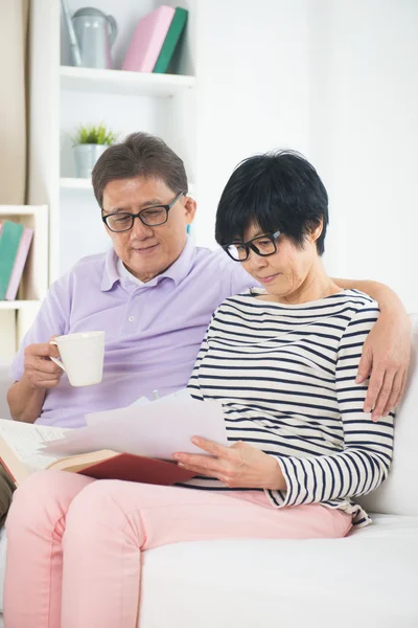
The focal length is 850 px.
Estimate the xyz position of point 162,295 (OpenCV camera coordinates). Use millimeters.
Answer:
(-105, -41, 1914)

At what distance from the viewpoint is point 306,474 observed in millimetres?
1360

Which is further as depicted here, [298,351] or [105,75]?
[105,75]

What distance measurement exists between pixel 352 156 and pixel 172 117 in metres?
0.71

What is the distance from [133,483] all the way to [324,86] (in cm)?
236

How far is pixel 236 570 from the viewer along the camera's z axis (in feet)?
3.96

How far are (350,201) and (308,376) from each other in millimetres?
1911

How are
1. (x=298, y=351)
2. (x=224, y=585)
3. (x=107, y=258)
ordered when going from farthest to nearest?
(x=107, y=258), (x=298, y=351), (x=224, y=585)

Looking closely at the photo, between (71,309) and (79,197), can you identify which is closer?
(71,309)

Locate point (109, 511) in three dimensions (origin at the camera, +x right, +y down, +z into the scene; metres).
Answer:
(-0.15, 0.30, 1.28)

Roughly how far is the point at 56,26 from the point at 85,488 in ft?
6.55

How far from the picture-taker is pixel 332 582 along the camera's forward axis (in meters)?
1.13

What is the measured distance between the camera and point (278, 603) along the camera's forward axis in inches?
45.4

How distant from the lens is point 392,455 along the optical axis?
1.48 m

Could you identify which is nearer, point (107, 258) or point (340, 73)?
point (107, 258)

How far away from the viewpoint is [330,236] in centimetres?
335

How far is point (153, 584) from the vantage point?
4.17 ft

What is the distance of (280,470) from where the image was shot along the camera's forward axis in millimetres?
1359

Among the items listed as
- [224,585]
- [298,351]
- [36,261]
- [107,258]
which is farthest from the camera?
[36,261]

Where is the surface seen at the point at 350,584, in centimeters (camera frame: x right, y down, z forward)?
(19, 36, 112)

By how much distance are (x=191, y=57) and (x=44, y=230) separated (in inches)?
33.1

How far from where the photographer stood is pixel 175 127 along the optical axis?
3221 millimetres

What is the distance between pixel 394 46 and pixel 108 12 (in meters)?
1.10
